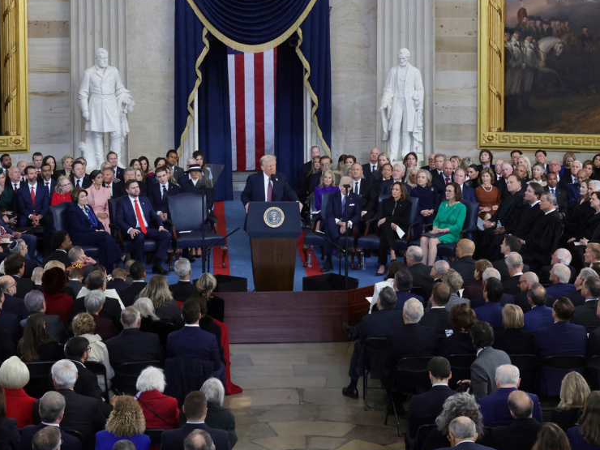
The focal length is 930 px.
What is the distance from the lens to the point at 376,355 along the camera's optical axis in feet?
26.0

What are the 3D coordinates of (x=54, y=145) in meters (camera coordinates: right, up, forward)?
(-4.25, 1.38, 16.03)

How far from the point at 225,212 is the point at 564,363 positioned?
9094 mm

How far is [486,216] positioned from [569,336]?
18.4 feet

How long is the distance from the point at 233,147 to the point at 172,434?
40.5 ft

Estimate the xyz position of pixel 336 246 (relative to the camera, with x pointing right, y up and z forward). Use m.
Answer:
(0.44, -0.27, 11.53)

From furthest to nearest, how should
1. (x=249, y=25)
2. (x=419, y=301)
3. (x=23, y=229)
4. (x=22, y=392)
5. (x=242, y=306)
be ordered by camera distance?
(x=249, y=25), (x=23, y=229), (x=242, y=306), (x=419, y=301), (x=22, y=392)

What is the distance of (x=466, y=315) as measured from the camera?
726 cm

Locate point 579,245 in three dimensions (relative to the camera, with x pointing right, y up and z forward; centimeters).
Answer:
(340, -25, 1154)

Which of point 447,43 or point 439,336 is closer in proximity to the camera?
point 439,336

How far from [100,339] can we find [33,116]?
976 centimetres

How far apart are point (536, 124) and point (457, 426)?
1170 cm

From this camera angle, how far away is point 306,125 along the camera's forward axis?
16872 mm

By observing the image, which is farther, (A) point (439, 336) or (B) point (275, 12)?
(B) point (275, 12)

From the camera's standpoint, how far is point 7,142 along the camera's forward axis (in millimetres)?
15637

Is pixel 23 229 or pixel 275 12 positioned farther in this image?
pixel 275 12

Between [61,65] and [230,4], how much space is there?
3103 millimetres

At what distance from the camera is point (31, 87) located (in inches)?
627

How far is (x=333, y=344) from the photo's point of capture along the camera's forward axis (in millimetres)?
9978

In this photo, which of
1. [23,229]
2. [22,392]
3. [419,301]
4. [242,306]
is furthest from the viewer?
[23,229]

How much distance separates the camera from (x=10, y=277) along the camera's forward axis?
807cm

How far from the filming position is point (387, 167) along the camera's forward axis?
43.4 feet

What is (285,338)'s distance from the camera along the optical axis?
32.8 feet
